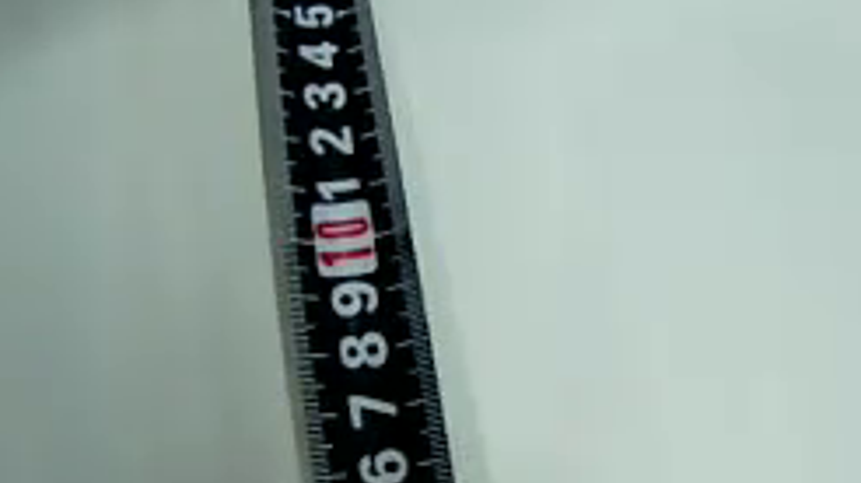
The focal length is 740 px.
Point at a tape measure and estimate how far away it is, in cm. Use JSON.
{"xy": [362, 365], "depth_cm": 12.5}
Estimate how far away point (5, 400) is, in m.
0.141
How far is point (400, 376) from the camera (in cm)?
12.5
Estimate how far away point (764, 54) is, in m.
0.143
